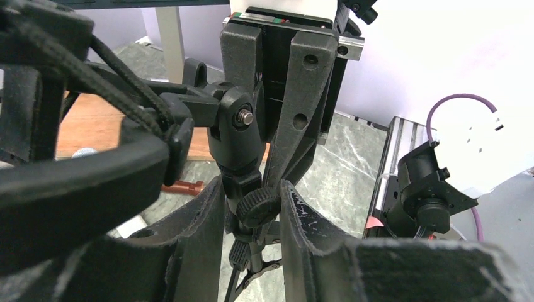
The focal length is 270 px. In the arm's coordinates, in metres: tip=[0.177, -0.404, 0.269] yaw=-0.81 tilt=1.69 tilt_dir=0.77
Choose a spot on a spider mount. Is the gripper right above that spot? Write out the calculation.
Spider mount: at (238, 142)
Where the gripper would land: (255, 184)
Gap right in the picture ≈ -0.010 m
Gap up in the picture ≈ -0.007 m (measured in the arm's xy plane; from this camera angle, the point appears above the landing spot)
Picture right, in the arm's axes = (cos(yaw), sin(yaw)) = (cos(-0.81), sin(-0.81)) = (0.689, -0.724)
Picture up, in the arm's axes = (-sin(yaw), cos(yaw)) = (0.724, 0.689)
Move = gap right × picture right + gap up × picture up = -0.010 × (0.689, -0.724) + (-0.007) × (0.724, 0.689) = (-0.012, 0.002) m
Target = tip + move = (0.177, -0.404) + (-0.012, 0.002) = (0.165, -0.402) m
Length of the move = √((-0.012)² + 0.002²) = 0.012 m
Lined up (within 0.02 m)? 0.012 < 0.02, so yes
